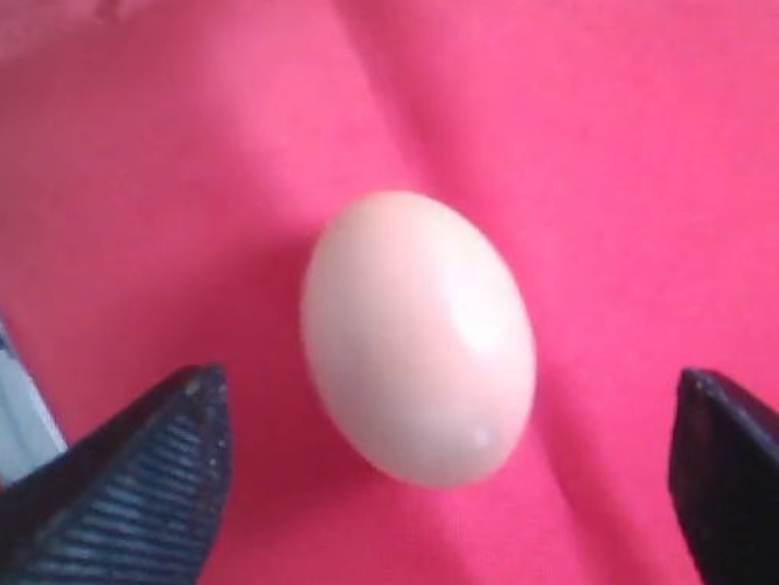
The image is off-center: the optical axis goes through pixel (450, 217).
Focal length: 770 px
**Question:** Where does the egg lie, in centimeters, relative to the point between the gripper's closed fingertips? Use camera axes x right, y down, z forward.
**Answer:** (-0.7, -1.2, 1.3)

